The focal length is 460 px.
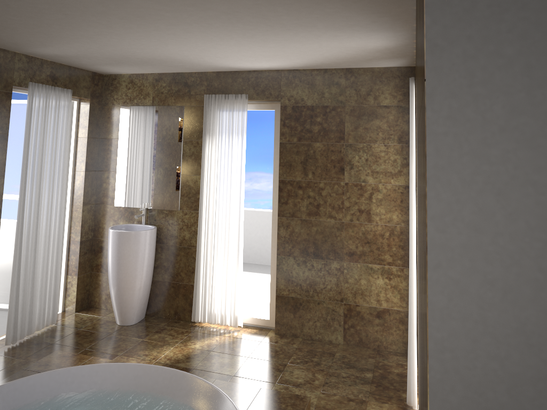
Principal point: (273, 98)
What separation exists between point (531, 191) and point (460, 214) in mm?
69

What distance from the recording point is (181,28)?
309 centimetres

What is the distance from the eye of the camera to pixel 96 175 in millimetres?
5048

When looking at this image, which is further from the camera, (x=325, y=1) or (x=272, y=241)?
(x=272, y=241)

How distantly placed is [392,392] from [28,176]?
3.44 metres

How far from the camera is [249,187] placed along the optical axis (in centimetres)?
1918

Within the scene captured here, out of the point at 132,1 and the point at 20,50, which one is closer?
the point at 132,1

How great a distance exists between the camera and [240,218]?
4477mm

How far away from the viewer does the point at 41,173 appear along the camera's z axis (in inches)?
168

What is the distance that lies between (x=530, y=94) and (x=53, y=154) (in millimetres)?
4602

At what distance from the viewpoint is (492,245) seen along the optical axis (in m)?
0.45

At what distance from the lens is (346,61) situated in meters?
4.08

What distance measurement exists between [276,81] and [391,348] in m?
2.59

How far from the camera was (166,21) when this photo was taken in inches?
115

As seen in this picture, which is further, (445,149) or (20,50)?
(20,50)

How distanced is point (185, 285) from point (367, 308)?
1796 mm

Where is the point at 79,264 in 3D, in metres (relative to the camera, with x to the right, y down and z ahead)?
(-2.01, 1.71, 4.78)

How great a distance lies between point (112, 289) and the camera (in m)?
4.39

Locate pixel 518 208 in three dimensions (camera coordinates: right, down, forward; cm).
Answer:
(24, 11, 45)

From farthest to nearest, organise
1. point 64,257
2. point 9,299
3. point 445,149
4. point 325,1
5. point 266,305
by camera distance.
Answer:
point 266,305
point 64,257
point 9,299
point 325,1
point 445,149

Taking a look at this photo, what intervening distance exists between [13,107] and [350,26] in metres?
3.99

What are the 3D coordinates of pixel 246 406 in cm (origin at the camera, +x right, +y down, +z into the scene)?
(-17, 191, 286)

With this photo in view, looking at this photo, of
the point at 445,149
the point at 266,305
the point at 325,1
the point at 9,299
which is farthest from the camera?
the point at 266,305
